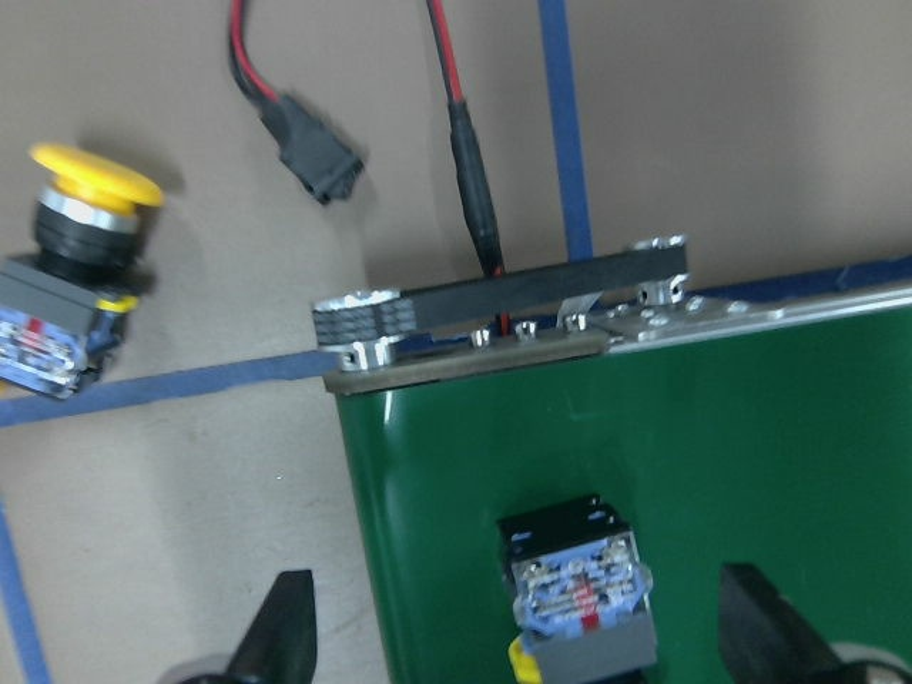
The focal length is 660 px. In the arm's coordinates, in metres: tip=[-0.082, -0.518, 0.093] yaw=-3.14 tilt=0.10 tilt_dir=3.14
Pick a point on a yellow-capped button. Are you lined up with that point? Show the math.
Yellow-capped button: pixel (93, 178)
Where the gripper would land: (494, 537)
Error right in the image ≈ -0.119 m
Error up in the image ≈ 0.106 m
Image right, in the arm's axes = (cos(yaw), sin(yaw)) = (cos(-3.14), sin(-3.14)) = (-1.000, -0.002)
Image up, in the arm's axes = (-sin(yaw), cos(yaw)) = (0.002, -1.000)
Move = error right × image right + error up × image up = -0.119 × (-1.000, -0.002) + 0.106 × (0.002, -1.000) = (0.119, -0.106) m
Goal = tip + move = (-0.082, -0.518) + (0.119, -0.106) = (0.037, -0.624) m
Distance to move = √(0.119² + (-0.106)²) = 0.159 m
Lined up (within 0.02 m)? 0.159 ≥ 0.02, so no
